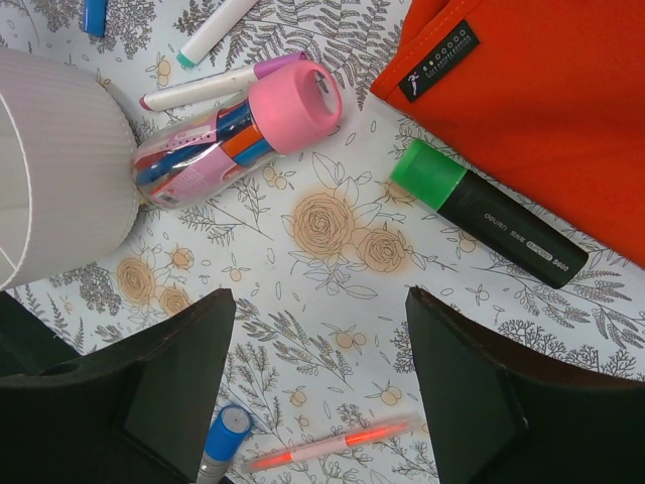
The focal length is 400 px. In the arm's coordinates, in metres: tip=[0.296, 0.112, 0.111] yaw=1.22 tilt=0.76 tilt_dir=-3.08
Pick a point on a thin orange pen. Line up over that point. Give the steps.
Thin orange pen: pixel (388, 429)
Where the gripper would land: (379, 249)
Error right in the picture ≈ 0.009 m
Error up in the picture ≈ -0.119 m
Picture right, in the arm's axes = (cos(yaw), sin(yaw)) = (cos(1.22), sin(1.22)) = (0.344, 0.939)
Picture up, in the arm's axes = (-sin(yaw), cos(yaw)) = (-0.939, 0.344)
Move = error right × picture right + error up × picture up = 0.009 × (0.344, 0.939) + (-0.119) × (-0.939, 0.344) = (0.115, -0.032) m
New position = tip + move = (0.296, 0.112) + (0.115, -0.032) = (0.411, 0.080) m
Length of the move = √(0.115² + (-0.032)²) = 0.119 m
Lined up already (within 0.02 m)? 0.119 ≥ 0.02, so no
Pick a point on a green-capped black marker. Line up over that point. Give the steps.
Green-capped black marker: pixel (462, 197)
Where the gripper would land: (379, 249)
Error right in the picture ≈ 0.046 m
Error up in the picture ≈ 0.034 m
Picture right, in the arm's axes = (cos(yaw), sin(yaw)) = (cos(1.22), sin(1.22)) = (0.344, 0.939)
Picture up, in the arm's axes = (-sin(yaw), cos(yaw)) = (-0.939, 0.344)
Move = error right × picture right + error up × picture up = 0.046 × (0.344, 0.939) + 0.034 × (-0.939, 0.344) = (-0.016, 0.055) m
New position = tip + move = (0.296, 0.112) + (-0.016, 0.055) = (0.280, 0.167) m
Length of the move = √((-0.016)² + 0.055²) = 0.057 m
Lined up already (within 0.02 m)? 0.057 ≥ 0.02, so no
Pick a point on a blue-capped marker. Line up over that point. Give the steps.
Blue-capped marker: pixel (229, 431)
Where the gripper would land: (379, 249)
Error right in the picture ≈ -0.101 m
Error up in the picture ≈ -0.136 m
Picture right, in the arm's axes = (cos(yaw), sin(yaw)) = (cos(1.22), sin(1.22)) = (0.344, 0.939)
Picture up, in the arm's axes = (-sin(yaw), cos(yaw)) = (-0.939, 0.344)
Move = error right × picture right + error up × picture up = -0.101 × (0.344, 0.939) + (-0.136) × (-0.939, 0.344) = (0.093, -0.142) m
New position = tip + move = (0.296, 0.112) + (0.093, -0.142) = (0.389, -0.030) m
Length of the move = √(0.093² + (-0.142)²) = 0.170 m
Lined up already (within 0.02 m)? 0.170 ≥ 0.02, so no
